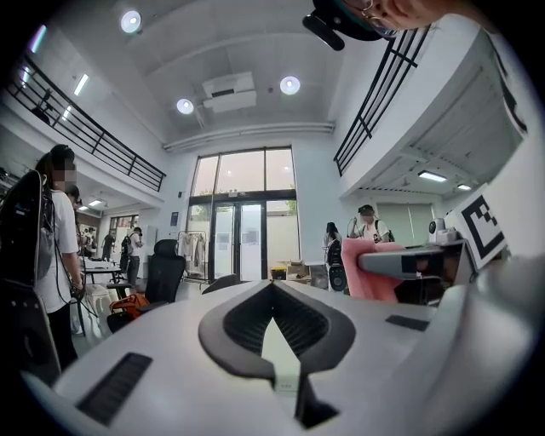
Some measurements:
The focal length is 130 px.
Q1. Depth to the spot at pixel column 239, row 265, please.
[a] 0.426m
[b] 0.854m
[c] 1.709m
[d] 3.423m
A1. d

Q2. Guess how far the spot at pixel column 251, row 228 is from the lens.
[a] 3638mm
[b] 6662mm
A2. a

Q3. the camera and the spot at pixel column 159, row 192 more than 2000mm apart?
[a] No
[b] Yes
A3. b

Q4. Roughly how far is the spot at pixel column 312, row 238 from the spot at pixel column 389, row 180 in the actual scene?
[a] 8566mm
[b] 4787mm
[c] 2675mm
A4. c

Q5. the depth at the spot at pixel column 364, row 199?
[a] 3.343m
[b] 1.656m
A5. a

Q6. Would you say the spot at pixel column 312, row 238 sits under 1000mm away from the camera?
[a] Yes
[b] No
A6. b

